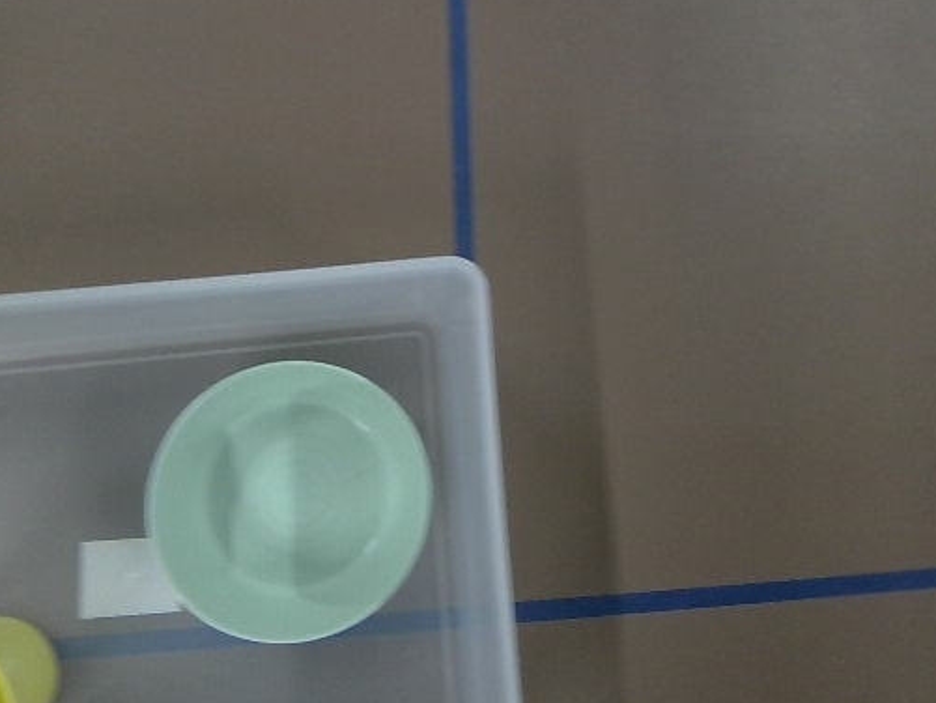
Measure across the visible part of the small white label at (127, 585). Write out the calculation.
Actual size ~ 3.4 cm
Edges: (124, 539), (130, 613)
Size in the image = sqrt((130 - 124)**2 + (613 - 539)**2) = 74 px
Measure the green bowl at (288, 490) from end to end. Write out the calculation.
Actual size ~ 12.1 cm
Edges: (146, 502), (430, 502)
Size in the image = 430 - 146 = 284 px
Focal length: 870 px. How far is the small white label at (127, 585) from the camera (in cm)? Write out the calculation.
Depth = focal length * actual size / size in the image = 870 * 3.4 / 74 = 40.0 cm
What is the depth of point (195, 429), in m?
0.387
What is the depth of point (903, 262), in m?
0.463
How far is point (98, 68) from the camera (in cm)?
43.3
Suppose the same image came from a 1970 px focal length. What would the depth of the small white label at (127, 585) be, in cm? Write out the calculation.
Depth = focal length * actual size / size in the image = 1970 * 3.4 / 74 = 90.5 cm
